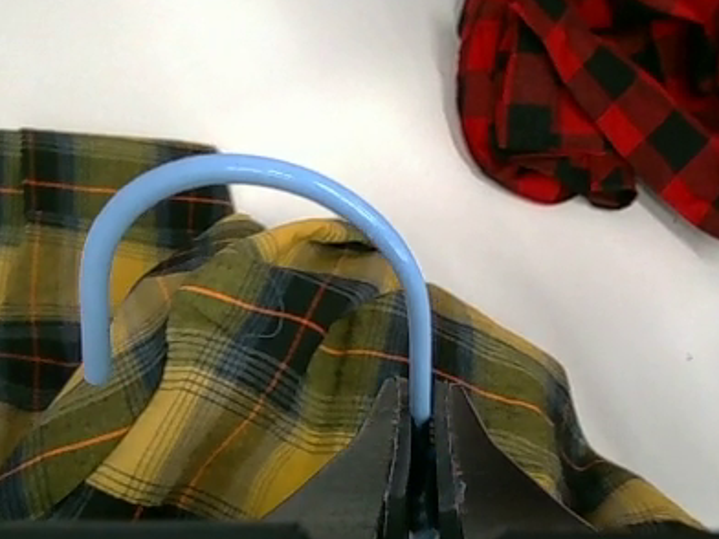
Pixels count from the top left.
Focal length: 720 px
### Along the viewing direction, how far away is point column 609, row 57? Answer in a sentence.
In this image, the depth of point column 609, row 57 is roughly 56.2 cm.

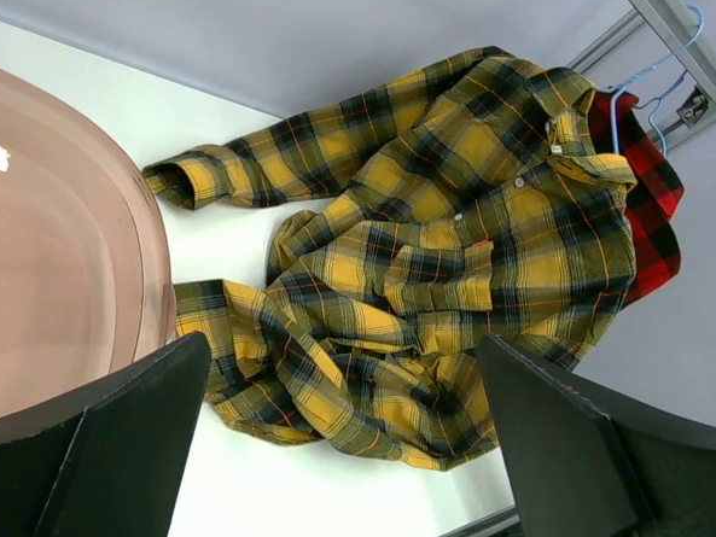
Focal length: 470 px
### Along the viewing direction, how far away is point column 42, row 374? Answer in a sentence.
In this image, the depth of point column 42, row 374 is roughly 40.8 cm.

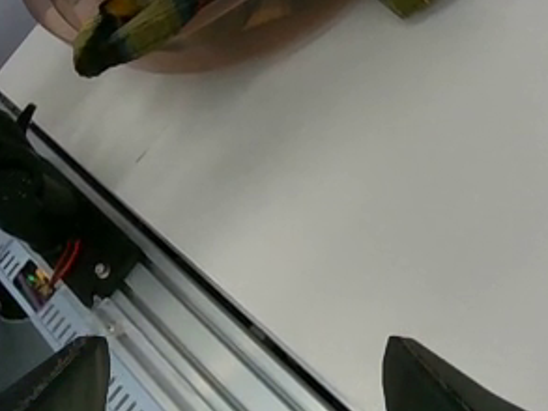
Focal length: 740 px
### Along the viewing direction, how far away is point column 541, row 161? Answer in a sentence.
In this image, the depth of point column 541, row 161 is roughly 51.2 cm.

